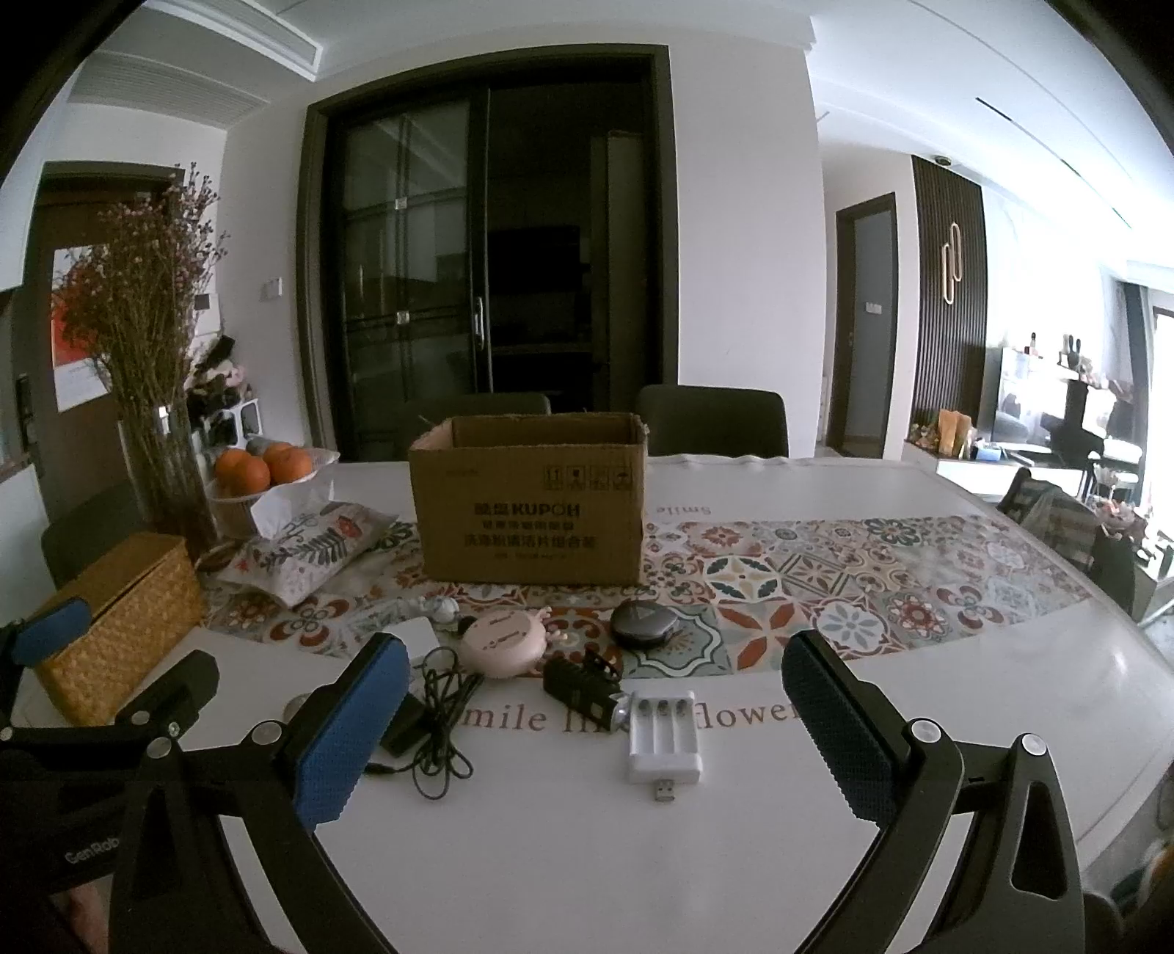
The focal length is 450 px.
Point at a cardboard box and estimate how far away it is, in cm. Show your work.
Position in the image: (536, 498)
Edge pixels: (414, 499), (643, 499)
Span in pixels = 643 - 414 = 229 px
Actual span ~ 22.5 cm
Depth = focal length * actual span / span in pixels = 450 * 22.5 / 229 = 44.2 cm
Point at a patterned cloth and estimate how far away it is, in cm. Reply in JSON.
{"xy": [882, 588], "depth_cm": 43.2}
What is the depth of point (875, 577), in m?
0.45
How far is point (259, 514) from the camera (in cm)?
40.3
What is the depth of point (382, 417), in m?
1.81
